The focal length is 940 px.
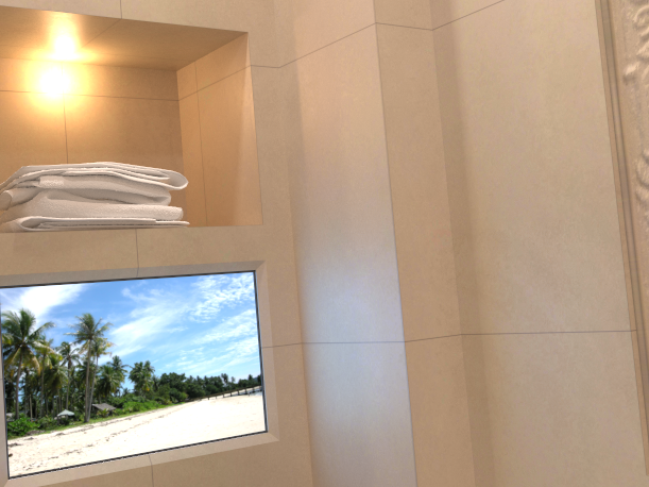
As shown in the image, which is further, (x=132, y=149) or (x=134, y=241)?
(x=132, y=149)

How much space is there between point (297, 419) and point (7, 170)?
0.88 metres

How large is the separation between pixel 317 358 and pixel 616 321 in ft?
2.39

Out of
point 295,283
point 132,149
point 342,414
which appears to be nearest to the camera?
point 342,414

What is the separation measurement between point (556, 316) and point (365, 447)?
1.67 ft

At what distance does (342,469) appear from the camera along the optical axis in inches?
80.3

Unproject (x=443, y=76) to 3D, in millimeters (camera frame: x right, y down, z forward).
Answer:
(248, -348, 1945)

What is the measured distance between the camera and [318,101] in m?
2.06

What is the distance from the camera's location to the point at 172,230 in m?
2.00

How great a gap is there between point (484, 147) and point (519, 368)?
1.43 feet

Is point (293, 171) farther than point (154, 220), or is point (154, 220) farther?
point (293, 171)

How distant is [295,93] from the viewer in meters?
2.14

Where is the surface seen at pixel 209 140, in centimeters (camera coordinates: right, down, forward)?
(-28, -25, 232)

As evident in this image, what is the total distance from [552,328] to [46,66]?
134cm

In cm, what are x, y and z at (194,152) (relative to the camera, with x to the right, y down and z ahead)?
(-33, -23, 239)

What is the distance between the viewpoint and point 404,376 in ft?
6.08

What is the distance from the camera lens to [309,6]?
208 centimetres

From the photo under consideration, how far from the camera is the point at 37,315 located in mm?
1846

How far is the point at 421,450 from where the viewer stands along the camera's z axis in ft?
6.06

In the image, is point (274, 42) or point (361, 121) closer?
point (361, 121)

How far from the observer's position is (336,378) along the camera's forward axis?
2045 millimetres

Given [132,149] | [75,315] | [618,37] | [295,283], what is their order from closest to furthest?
[618,37] < [75,315] < [295,283] < [132,149]

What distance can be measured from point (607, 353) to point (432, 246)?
17.1 inches
